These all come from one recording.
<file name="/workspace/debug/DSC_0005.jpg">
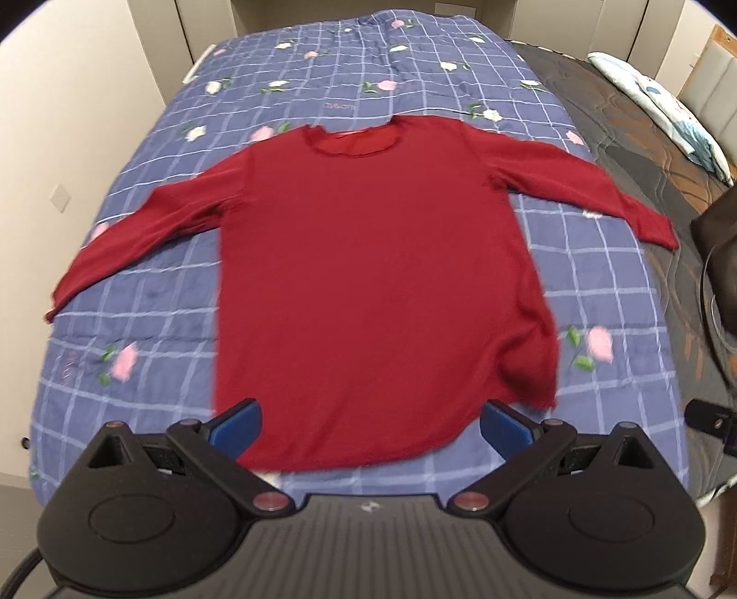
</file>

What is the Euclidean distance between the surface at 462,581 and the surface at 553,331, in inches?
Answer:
It's about 12.5 in.
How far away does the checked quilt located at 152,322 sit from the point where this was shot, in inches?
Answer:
I'd say 15.0 in.
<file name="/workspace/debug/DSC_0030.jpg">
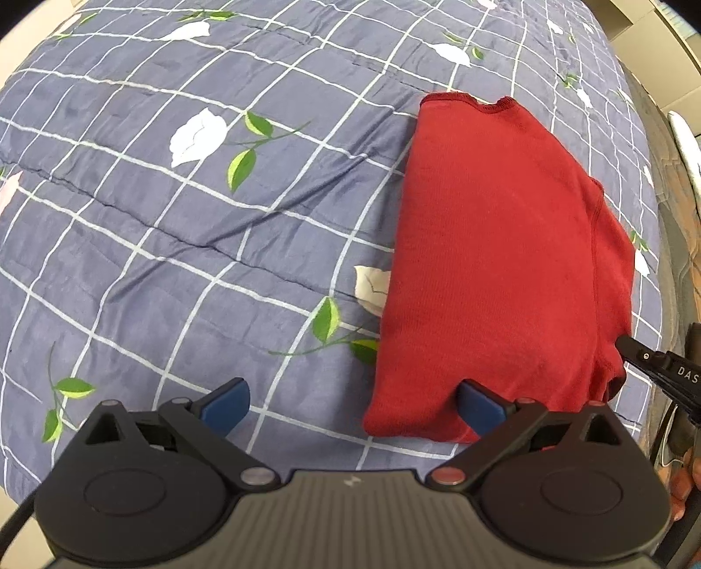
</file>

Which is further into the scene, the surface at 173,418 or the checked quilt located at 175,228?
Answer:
The checked quilt located at 175,228 is the more distant one.
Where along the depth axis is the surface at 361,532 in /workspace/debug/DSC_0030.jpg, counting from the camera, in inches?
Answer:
I'd say 1.8 in.
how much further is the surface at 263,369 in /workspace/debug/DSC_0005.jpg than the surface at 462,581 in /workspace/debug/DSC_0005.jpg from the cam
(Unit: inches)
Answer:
Around 11.5 in deeper.
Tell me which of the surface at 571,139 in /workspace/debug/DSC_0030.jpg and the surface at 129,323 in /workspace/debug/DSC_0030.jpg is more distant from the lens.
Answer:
The surface at 571,139 in /workspace/debug/DSC_0030.jpg is more distant.
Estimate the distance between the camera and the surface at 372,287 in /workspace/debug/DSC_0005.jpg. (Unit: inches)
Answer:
14.7 in or so.
